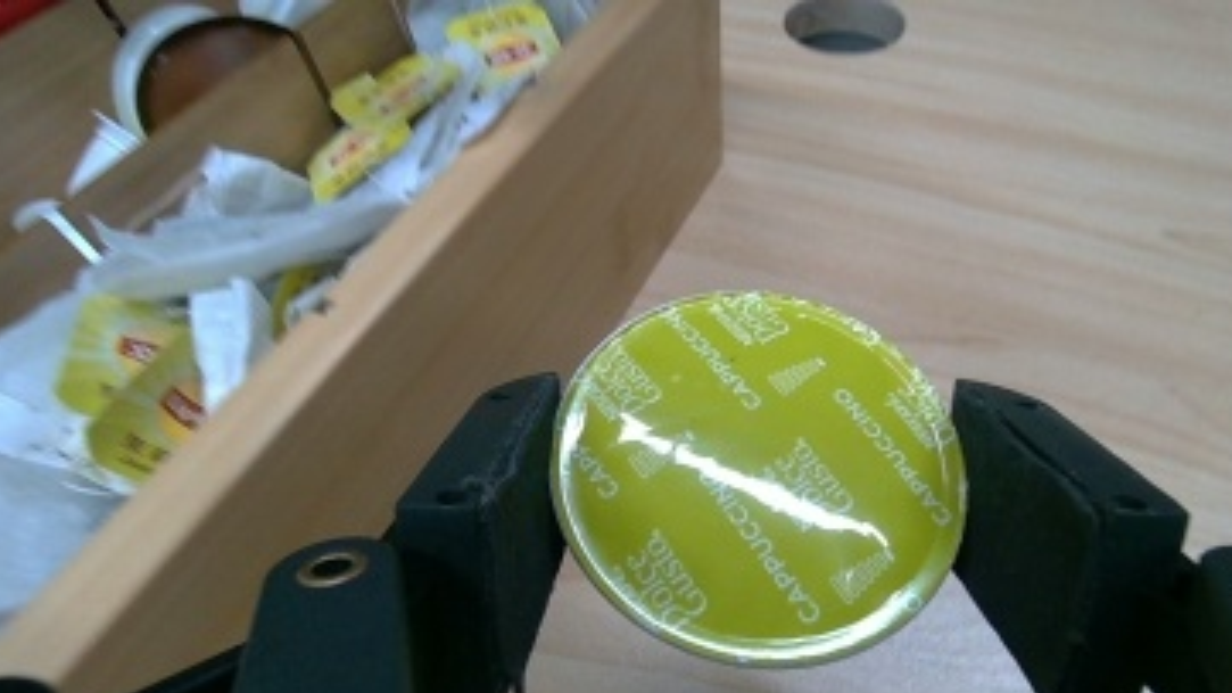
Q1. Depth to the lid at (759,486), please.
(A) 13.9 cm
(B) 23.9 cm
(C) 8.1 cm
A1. C

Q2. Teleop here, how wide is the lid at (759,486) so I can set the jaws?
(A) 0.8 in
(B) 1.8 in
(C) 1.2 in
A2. B

